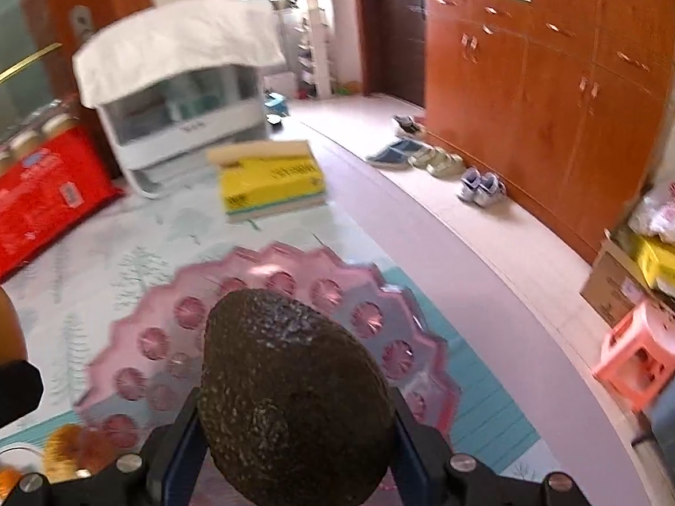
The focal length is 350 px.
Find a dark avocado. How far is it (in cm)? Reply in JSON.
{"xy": [294, 401], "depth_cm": 8.0}
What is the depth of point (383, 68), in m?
2.642
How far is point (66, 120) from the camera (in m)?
0.459
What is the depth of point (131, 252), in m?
0.457
